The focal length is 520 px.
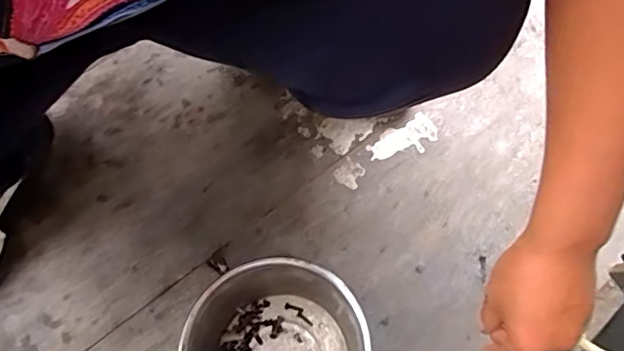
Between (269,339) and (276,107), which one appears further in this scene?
(276,107)

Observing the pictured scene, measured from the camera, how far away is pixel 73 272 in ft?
1.891

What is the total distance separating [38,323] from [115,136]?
0.227 metres

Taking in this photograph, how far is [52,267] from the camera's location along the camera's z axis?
577mm

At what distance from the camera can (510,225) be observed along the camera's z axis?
59.0 centimetres

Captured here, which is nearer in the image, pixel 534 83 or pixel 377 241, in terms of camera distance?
pixel 377 241

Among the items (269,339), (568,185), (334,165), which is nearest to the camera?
(568,185)

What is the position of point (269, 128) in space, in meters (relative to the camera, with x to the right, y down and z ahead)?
(-0.051, -0.056, 0.635)

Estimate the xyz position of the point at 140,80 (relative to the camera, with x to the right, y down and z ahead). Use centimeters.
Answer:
(-21.8, -12.1, 67.2)

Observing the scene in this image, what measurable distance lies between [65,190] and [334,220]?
1.026 ft

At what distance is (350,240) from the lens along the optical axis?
1.930 feet

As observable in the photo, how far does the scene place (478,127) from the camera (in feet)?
2.111

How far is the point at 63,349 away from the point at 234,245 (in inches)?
7.89

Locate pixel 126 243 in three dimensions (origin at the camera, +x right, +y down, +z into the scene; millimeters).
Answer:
(-205, 76, 588)

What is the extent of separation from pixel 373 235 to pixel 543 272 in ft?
0.853

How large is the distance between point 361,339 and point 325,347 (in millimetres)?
102

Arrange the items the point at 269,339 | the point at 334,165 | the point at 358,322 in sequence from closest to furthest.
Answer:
the point at 358,322 → the point at 269,339 → the point at 334,165

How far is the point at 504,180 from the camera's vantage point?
0.613 metres

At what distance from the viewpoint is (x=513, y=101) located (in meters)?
0.657

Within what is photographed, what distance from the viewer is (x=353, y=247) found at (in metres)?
0.586

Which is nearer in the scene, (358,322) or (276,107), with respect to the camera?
(358,322)

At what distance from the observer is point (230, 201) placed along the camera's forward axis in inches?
23.60

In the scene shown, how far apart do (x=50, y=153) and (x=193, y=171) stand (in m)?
0.176
